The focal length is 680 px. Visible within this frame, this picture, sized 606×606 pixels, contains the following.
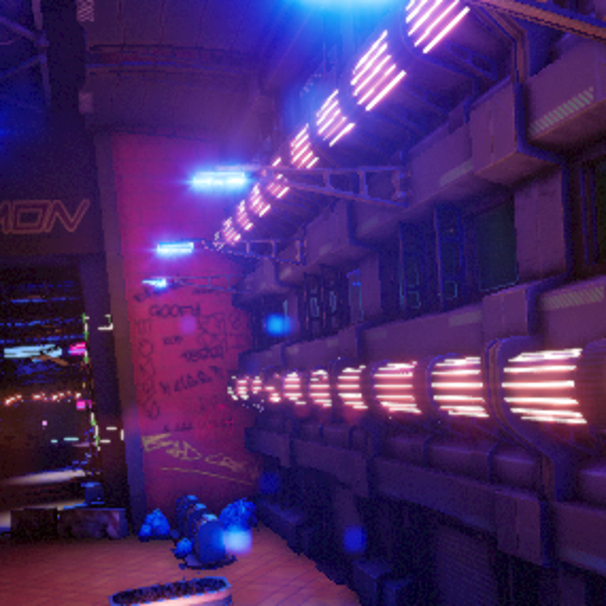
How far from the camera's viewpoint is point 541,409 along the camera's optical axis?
23.5 ft

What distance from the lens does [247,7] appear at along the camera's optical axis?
625 inches

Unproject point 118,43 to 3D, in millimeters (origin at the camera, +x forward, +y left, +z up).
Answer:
(16761, 4352, 5845)

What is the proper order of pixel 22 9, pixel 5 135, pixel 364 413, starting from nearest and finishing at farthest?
pixel 364 413, pixel 22 9, pixel 5 135

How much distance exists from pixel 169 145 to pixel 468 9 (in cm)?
1508

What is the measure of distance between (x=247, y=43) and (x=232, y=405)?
1047 cm

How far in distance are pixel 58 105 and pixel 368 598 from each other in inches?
748

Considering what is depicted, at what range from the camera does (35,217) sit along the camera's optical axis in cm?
2258

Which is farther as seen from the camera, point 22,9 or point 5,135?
point 5,135

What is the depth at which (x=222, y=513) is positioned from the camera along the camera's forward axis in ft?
66.5

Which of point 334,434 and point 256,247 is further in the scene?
point 256,247

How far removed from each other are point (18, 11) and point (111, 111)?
11.0 feet

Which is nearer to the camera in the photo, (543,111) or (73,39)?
(543,111)

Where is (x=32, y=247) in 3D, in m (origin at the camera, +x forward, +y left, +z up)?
(22.27, 8.85, 1.68)

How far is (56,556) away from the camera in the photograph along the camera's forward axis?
18354 mm

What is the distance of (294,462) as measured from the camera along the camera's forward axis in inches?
674

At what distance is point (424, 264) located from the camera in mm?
11506

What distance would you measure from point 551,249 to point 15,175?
19.2 metres

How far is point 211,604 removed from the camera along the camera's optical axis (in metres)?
11.6

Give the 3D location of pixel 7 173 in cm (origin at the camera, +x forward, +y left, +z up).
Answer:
(2261, 969, 408)

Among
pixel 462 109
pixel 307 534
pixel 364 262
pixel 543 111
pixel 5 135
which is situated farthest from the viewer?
pixel 5 135

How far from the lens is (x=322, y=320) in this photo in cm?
1618

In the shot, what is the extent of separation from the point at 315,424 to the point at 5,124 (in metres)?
14.9
